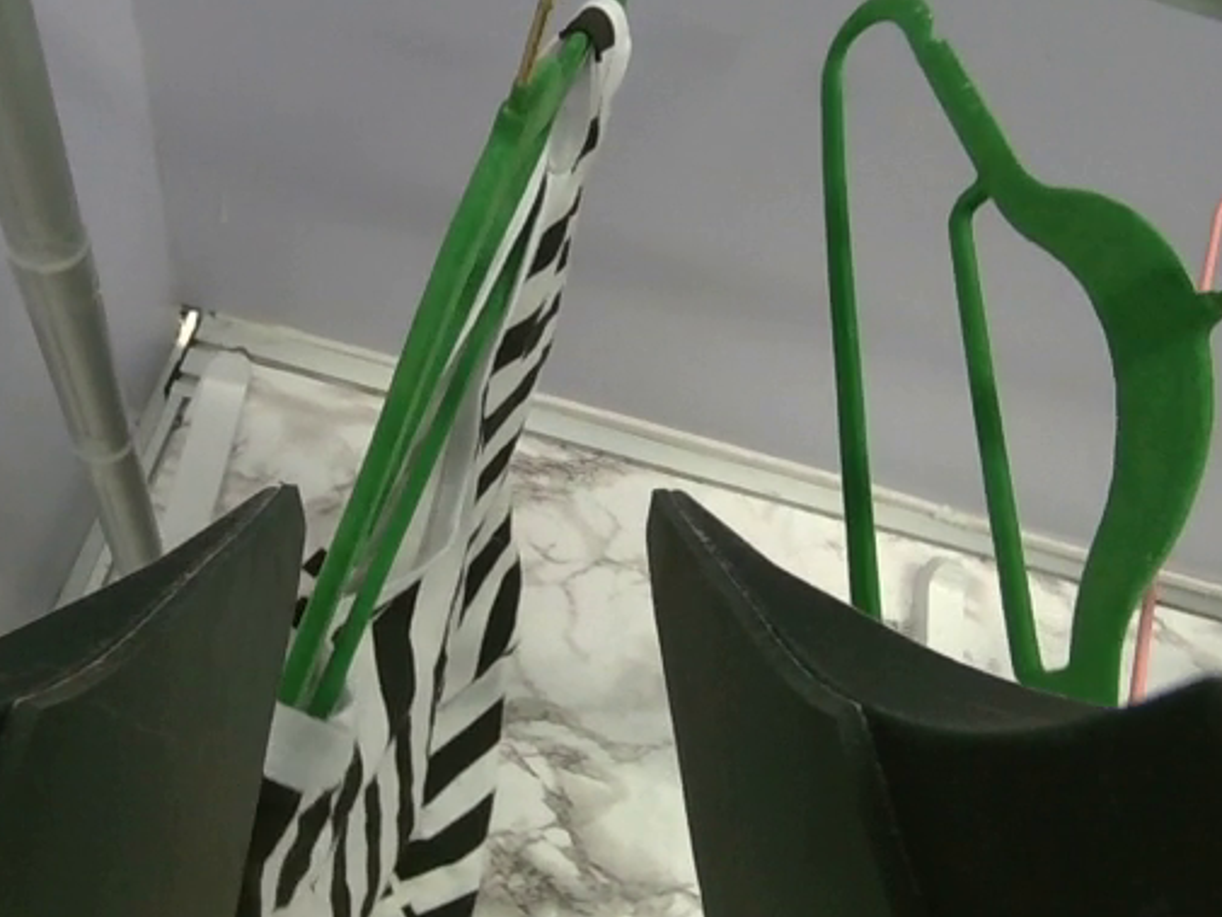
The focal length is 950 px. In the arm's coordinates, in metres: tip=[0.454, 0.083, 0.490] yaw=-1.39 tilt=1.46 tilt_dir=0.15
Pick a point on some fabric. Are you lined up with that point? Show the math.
Fabric: at (366, 867)
Where the gripper would land if lowered vertically: (348, 780)
Error right in the image ≈ 0.012 m
Error up in the image ≈ -0.024 m
Image right, in the arm's axes = (cos(yaw), sin(yaw)) = (cos(-1.39), sin(-1.39)) = (0.180, -0.984)
Image up, in the arm's axes = (-sin(yaw), cos(yaw)) = (0.984, 0.180)
Move = error right * image right + error up * image up = 0.012 * (0.180, -0.984) + (-0.024) * (0.984, 0.180) = (-0.021, -0.016) m
New position = tip + move = (0.454, 0.083) + (-0.021, -0.016) = (0.433, 0.067) m
Distance to move = sqrt((-0.021)^2 + (-0.016)^2) = 0.026 m
Lined up (within 0.02 m)? 0.026 >= 0.02, so no
